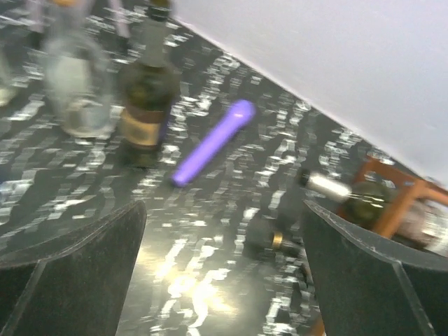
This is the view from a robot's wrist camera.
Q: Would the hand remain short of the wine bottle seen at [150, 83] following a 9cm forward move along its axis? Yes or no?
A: Yes.
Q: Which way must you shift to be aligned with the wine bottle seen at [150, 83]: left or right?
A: left
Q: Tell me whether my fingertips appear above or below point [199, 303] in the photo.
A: Above.
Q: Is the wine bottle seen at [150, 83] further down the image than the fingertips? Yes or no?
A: No.
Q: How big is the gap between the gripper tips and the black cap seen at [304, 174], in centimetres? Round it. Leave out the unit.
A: 26
